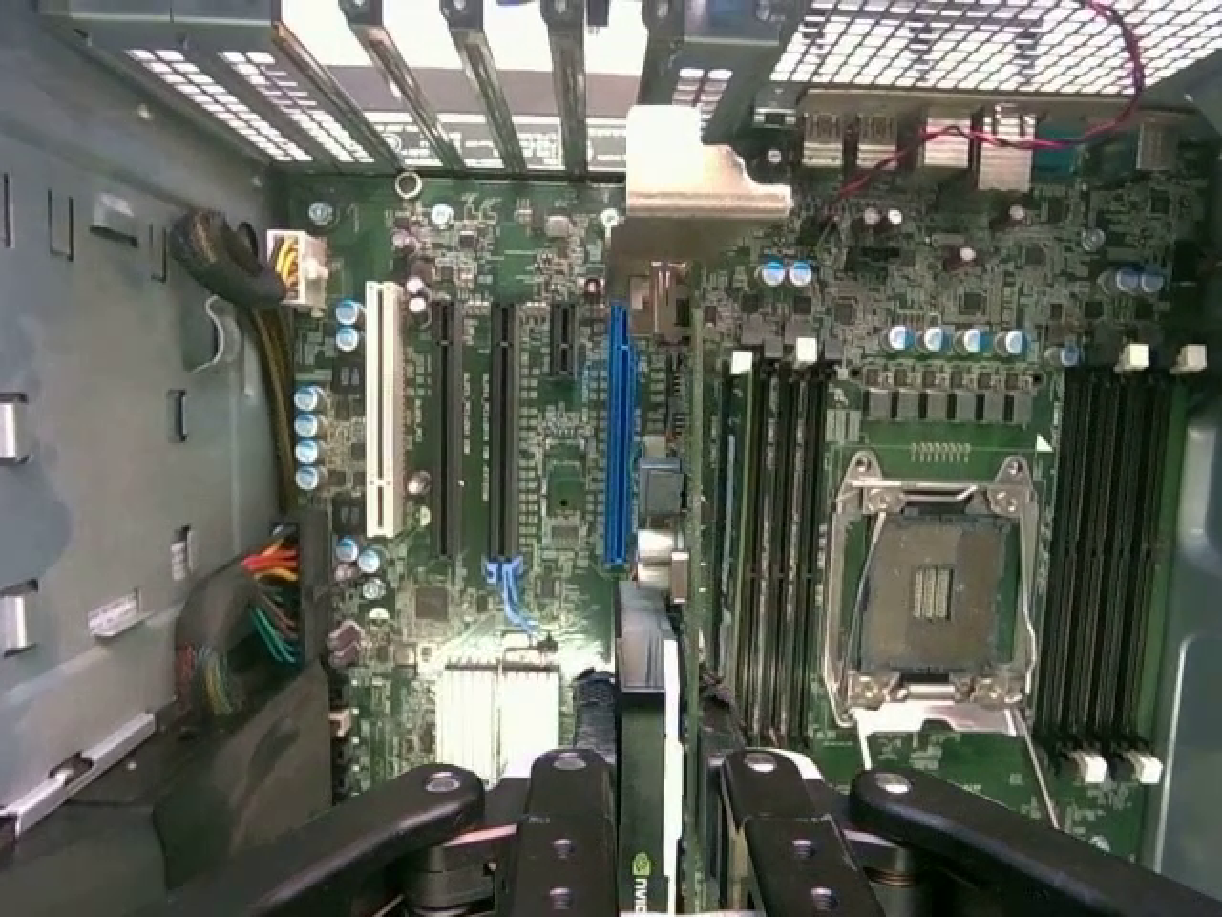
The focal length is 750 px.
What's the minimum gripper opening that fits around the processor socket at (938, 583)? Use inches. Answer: 2.9 in
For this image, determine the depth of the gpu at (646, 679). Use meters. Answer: 0.132 m
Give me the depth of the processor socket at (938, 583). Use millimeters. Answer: 274 mm
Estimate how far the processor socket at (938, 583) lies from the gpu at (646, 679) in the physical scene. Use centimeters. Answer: 18.2 cm
